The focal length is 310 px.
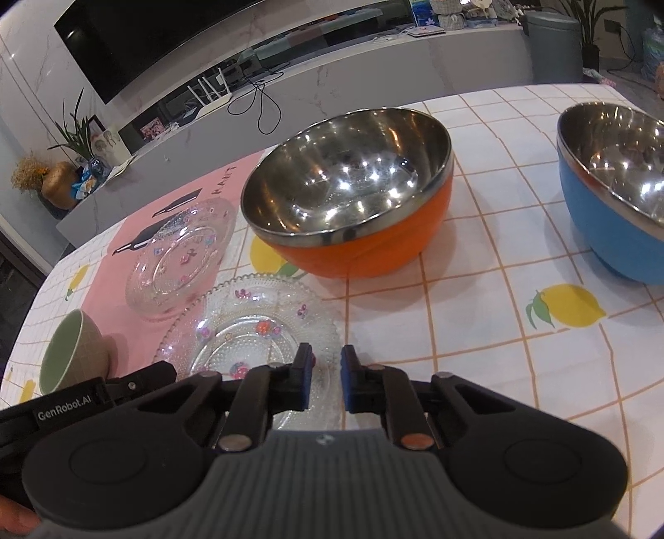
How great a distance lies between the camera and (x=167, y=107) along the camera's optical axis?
4.441 ft

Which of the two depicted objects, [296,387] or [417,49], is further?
[417,49]

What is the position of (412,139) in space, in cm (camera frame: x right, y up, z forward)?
(5.2, 8.6, 17.2)

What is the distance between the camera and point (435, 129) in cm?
15.4

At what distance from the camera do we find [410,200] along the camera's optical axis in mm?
126

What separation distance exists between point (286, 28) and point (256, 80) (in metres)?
0.299

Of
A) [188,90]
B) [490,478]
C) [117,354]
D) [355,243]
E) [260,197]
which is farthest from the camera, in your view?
[188,90]

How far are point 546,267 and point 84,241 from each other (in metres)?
2.546

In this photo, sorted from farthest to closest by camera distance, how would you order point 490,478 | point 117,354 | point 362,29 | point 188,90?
point 188,90, point 362,29, point 117,354, point 490,478

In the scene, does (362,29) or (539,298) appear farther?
(362,29)

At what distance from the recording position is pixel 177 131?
125.7cm

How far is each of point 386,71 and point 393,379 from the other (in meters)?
1.319

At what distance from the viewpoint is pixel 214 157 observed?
135.1cm

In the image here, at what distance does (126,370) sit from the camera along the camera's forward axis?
0.751ft

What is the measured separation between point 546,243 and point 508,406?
142 mm

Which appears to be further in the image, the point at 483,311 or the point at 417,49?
the point at 417,49

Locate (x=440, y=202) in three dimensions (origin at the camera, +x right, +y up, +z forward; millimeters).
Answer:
(54, 37, 139)

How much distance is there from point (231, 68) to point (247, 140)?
41.1cm

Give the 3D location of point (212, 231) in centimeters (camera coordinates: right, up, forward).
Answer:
(-11.6, 5.0, 30.0)

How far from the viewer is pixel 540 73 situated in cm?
84.9

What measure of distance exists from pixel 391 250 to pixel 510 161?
16.1cm

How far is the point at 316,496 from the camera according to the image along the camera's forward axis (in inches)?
1.64

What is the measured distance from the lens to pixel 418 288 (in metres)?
0.177
